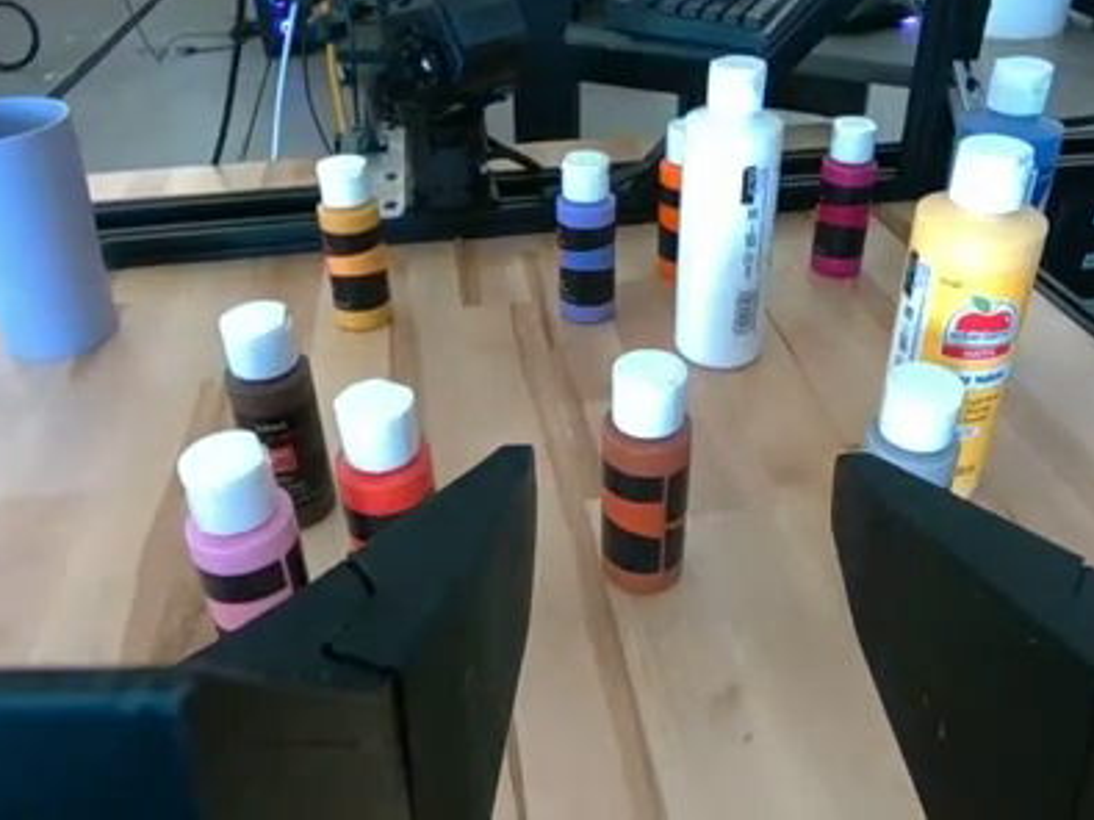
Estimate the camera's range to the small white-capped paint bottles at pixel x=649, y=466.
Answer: 32.3 cm.
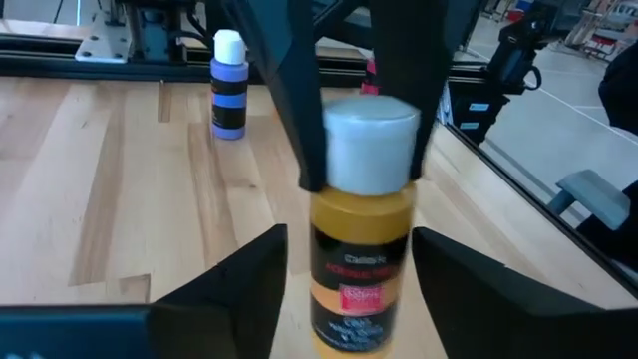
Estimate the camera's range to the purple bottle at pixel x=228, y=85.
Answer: 29.3 cm.
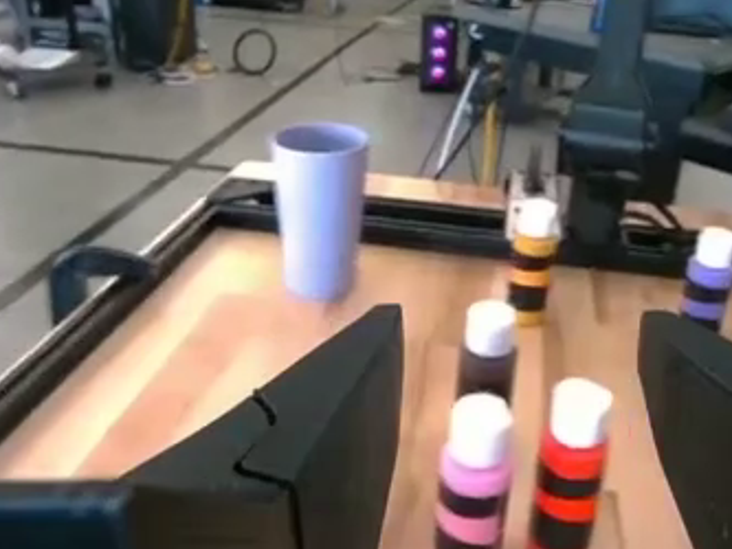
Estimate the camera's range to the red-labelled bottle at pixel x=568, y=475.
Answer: 33.8 cm.
